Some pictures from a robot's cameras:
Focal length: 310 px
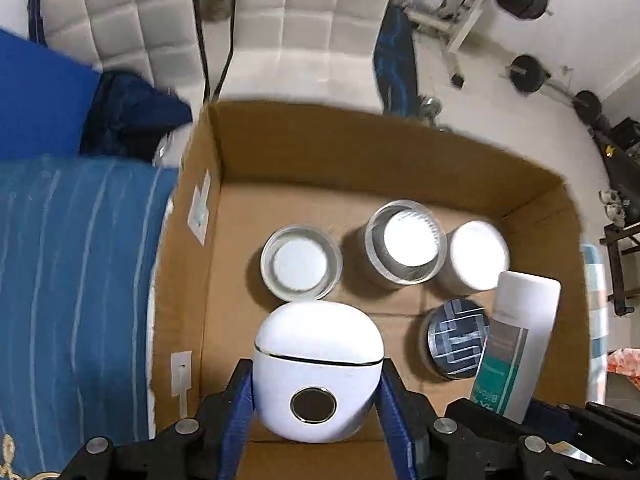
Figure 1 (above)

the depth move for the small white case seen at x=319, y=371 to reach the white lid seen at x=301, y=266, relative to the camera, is farther
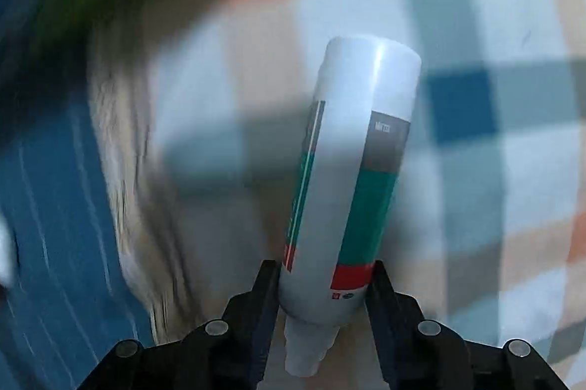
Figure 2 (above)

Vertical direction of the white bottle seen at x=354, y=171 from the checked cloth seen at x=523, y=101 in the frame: down
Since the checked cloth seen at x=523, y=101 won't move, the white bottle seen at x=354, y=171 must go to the right in the image to meet it.
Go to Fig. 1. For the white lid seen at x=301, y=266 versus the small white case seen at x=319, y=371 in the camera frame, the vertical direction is up.
